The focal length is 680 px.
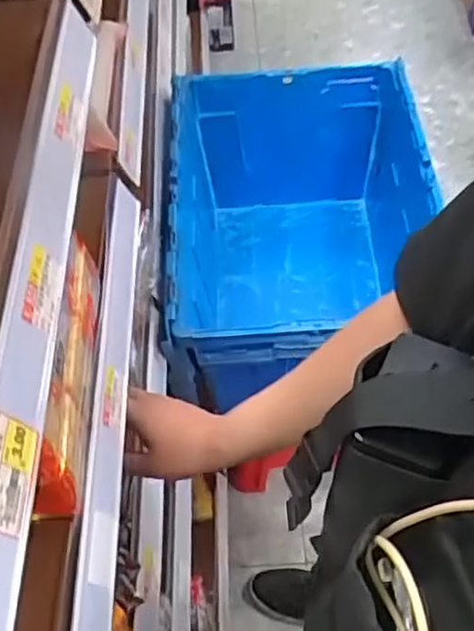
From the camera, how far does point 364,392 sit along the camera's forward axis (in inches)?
12.44

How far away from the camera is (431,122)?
2491 mm

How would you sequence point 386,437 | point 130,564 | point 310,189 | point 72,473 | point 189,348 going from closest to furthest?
point 386,437 → point 72,473 → point 130,564 → point 189,348 → point 310,189

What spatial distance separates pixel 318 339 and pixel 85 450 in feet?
1.523

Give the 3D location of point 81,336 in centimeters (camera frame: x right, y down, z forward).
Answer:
(-13.9, 2.0, 61.7)

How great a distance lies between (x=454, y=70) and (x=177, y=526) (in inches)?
86.98

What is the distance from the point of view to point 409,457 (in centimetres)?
29.5

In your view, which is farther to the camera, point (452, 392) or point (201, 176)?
point (201, 176)

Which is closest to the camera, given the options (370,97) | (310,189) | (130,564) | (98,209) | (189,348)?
(130,564)

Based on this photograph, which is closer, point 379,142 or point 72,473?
point 72,473

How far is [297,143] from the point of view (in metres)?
1.414

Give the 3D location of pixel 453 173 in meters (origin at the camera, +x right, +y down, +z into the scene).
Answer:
(0.758, -0.489, 2.438)

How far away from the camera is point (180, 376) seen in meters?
1.032

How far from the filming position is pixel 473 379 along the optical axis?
302mm

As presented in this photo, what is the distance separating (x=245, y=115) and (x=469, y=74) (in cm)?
157.6

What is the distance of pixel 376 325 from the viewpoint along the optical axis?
0.566 metres

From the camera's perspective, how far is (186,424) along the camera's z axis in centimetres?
66.9

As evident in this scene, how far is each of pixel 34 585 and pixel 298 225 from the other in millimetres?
1099

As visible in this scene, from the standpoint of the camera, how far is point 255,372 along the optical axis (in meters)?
1.008

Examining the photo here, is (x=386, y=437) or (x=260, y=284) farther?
(x=260, y=284)

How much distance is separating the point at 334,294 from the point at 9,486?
1.061m

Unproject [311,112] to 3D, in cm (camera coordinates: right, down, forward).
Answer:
(14.5, -38.3, 135.9)

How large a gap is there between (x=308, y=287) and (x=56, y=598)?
95.1 centimetres
